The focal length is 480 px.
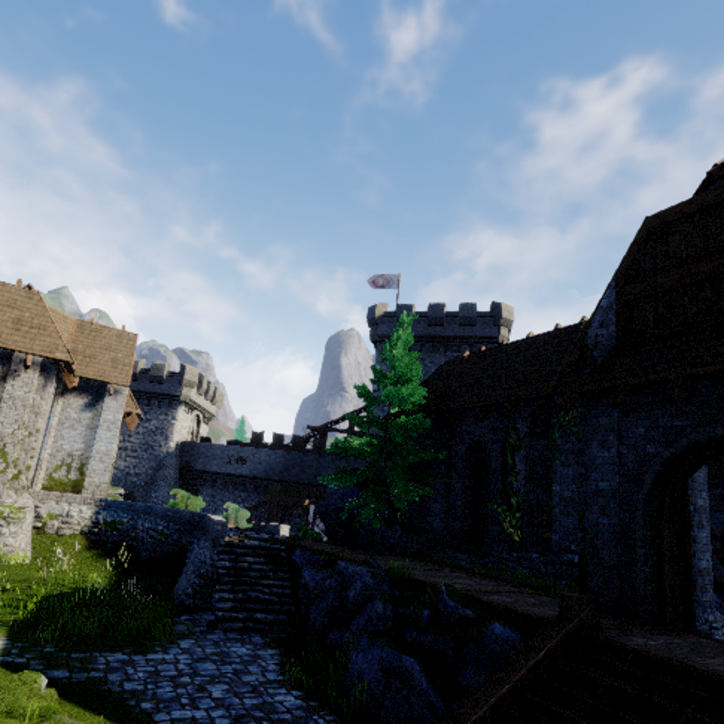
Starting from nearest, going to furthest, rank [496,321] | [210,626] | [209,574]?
[210,626]
[209,574]
[496,321]

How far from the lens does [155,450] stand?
41.4 metres

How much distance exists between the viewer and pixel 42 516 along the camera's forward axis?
710 inches

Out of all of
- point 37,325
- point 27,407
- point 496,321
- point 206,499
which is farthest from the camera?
point 206,499

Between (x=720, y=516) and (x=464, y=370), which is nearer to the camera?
(x=720, y=516)

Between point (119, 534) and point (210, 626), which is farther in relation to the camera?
point (119, 534)

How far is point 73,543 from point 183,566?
5.69m

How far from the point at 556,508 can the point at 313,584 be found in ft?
25.9

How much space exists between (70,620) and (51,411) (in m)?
12.5

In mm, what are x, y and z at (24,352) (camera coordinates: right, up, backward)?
(-13273, 317, -17857)

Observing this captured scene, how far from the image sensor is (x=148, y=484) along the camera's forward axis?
40449 millimetres

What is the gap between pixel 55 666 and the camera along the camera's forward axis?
831 cm

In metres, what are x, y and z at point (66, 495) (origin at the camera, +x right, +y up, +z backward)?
(-12.60, -5.74, -19.10)

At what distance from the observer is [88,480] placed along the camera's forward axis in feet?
68.5

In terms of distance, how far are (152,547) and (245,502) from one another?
24406 mm

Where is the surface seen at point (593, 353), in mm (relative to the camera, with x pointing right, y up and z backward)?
(5667, 129, -12245)

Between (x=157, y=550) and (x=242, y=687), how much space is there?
10563 mm

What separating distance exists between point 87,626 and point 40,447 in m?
12.8

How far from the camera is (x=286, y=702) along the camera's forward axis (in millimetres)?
8263

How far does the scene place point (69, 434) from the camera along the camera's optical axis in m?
21.0

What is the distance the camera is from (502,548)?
1633cm

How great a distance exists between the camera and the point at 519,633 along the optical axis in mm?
8550

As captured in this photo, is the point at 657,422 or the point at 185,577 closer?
the point at 657,422
